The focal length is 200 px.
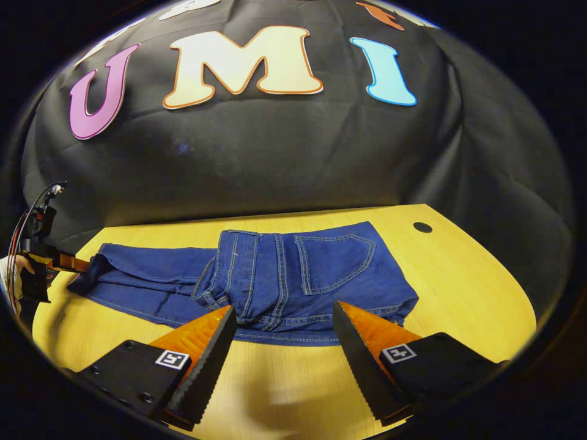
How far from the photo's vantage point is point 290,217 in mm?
498

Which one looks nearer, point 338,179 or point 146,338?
point 146,338

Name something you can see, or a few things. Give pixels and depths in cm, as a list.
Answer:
- folded waist [287, 275]: 25.6 cm

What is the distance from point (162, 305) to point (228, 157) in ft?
1.191

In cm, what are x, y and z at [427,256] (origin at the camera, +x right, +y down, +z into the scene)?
(28.6, 8.6, 33.7)

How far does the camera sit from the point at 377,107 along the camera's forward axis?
0.393 meters

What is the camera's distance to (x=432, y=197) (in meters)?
0.582

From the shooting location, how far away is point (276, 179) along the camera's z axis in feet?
1.493

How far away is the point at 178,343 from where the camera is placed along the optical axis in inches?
2.87

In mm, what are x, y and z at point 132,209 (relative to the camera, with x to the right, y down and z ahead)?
(-465, -38, 425)

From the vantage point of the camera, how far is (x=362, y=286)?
0.231m

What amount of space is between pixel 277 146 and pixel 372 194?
301mm

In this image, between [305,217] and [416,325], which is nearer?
[416,325]

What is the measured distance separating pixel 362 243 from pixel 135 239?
1.819 ft

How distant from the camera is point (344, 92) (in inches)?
14.45

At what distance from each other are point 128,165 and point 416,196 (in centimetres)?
86.9

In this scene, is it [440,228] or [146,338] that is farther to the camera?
[440,228]

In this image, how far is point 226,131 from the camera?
370 millimetres
